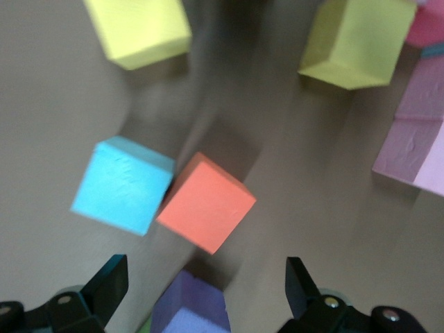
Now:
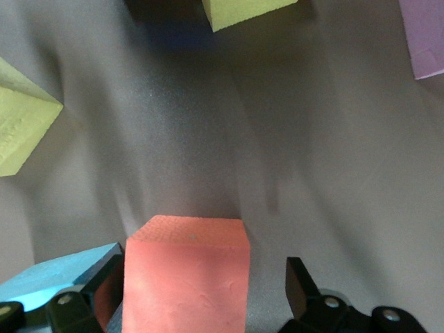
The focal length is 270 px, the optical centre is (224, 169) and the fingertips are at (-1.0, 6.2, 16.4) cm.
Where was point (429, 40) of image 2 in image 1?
[389, 155]
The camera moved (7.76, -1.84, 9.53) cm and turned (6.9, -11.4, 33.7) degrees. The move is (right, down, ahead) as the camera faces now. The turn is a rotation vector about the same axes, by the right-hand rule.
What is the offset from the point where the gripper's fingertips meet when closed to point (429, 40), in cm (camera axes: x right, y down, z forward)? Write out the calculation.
Match in image 1: (389, 155)
Lens distortion: small
Without the rotation = (389, 155) rotated by (-6.9, 11.4, -33.7) degrees = (433, 69)
Disparity in y = 69 - 40 = 29 px
Pixels from centre = 69 - 169 = -100 px
Depth = (focal length * move down - pixels from centre * move ahead) / disparity = (270 * (-1.84) - (-100) * 9.53) / 29 = (-496.8 - (-953)) / 29 = 456.2 / 29 = 15.7 cm
Right of the camera: about 12.1 cm
Down from the camera: about -7.6 cm
From the fingertips = (right, down, depth) - fingertips = (12.1, -7.6, 15.7) - (-1.0, 6.2, 16.4) = (13.1, -13.8, -0.7) cm
If I closed now, would that point be between the fingertips? no
